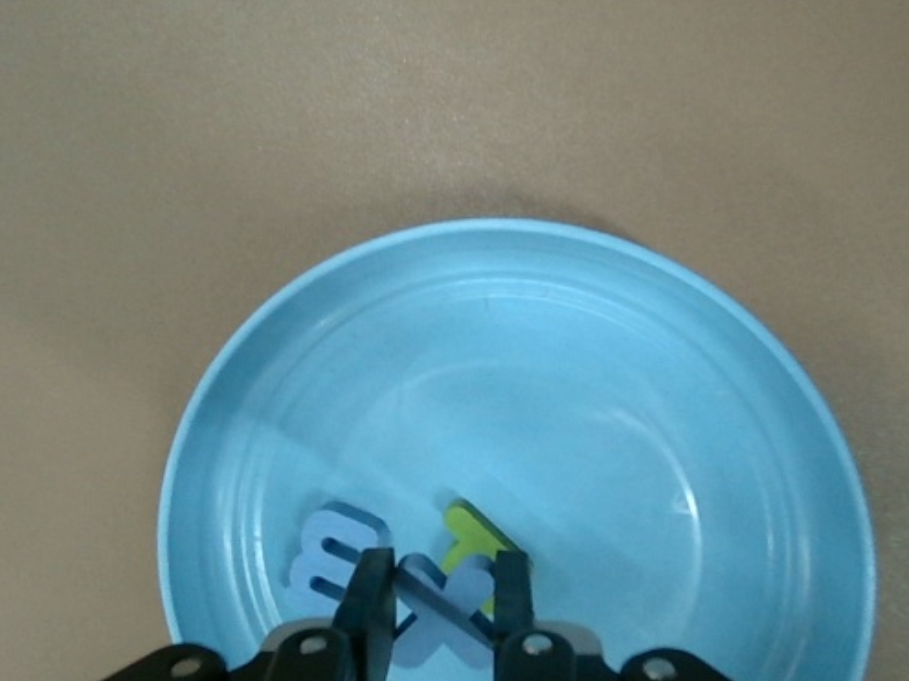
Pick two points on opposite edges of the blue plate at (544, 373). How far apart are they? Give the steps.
Actual size: about 18.4 cm
Edge pixels: (184, 415), (863, 505)
Size in pixels = sqrt((863 - 184)^2 + (505 - 415)^2) = 685 px
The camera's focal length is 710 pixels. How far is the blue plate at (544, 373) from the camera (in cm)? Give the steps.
Depth = focal length * actual size / size in pixels = 710 * 18.4 / 685 = 19.1 cm
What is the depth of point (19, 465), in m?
0.239
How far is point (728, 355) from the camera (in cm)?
19.1
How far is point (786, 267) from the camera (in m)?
0.202
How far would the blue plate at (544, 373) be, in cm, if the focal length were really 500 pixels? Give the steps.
Depth = focal length * actual size / size in pixels = 500 * 18.4 / 685 = 13.4 cm
